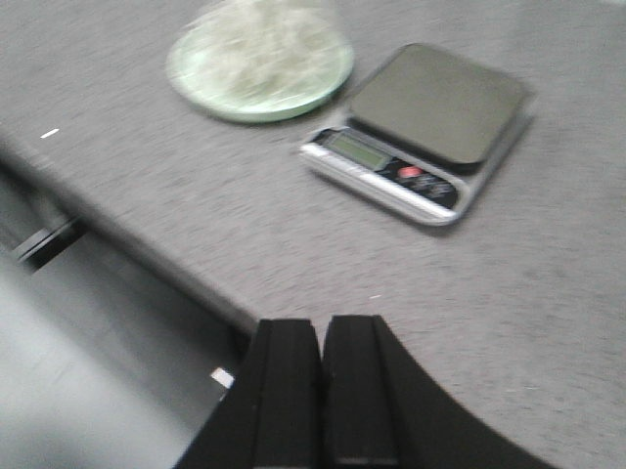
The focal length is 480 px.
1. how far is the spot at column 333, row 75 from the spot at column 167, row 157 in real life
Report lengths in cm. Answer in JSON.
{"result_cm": 18.6}
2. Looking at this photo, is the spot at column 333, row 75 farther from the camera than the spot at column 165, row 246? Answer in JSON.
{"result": true}
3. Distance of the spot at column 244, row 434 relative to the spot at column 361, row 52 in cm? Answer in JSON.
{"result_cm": 54.6}
